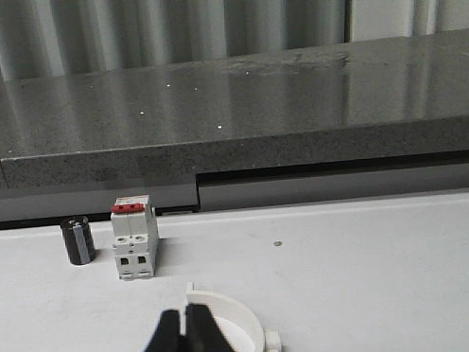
1. How far are you from the black cylinder at (x=75, y=227)? Measure from the fingertips. I need it in cm. Number only.
39.4
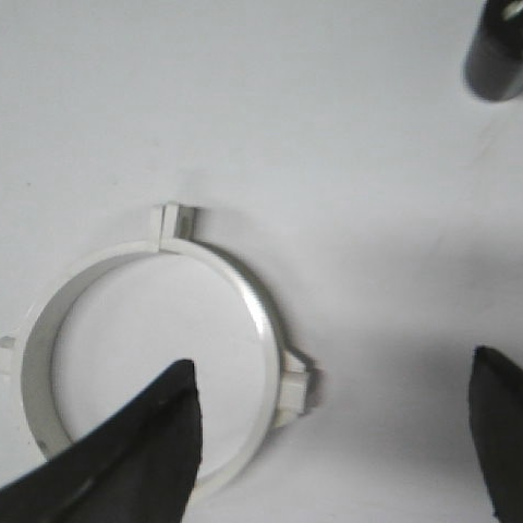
2. How far are you from the black cylinder at (x=519, y=33)? Measure from the fingertips. I need it in cm. Number only.
14.4
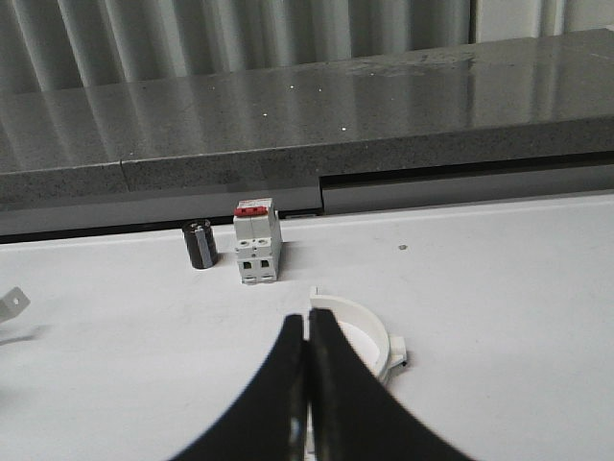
3. How far are you from the black cylinder at (x=197, y=230)? Measure from the fingertips. I need it in cm. Number only.
39.3
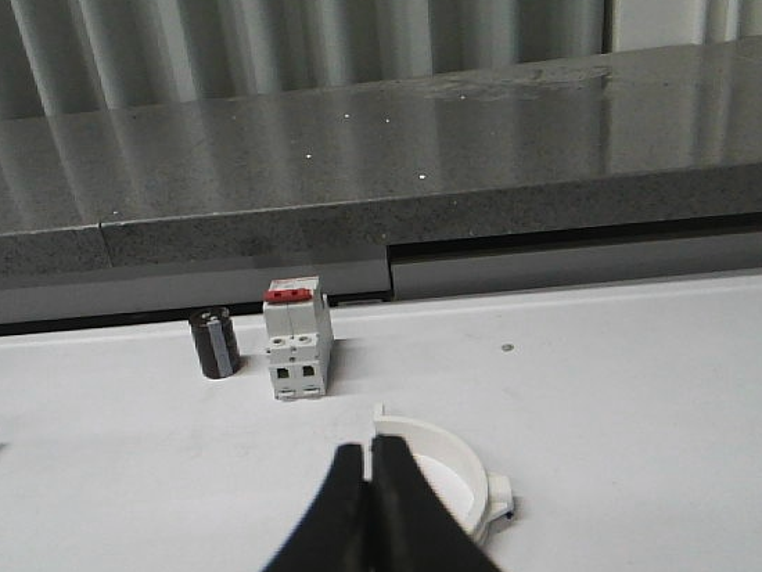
4. How far are you from the black cylinder at (x=212, y=333)? Measure from the fingertips. I need it in cm. Number only.
39.4
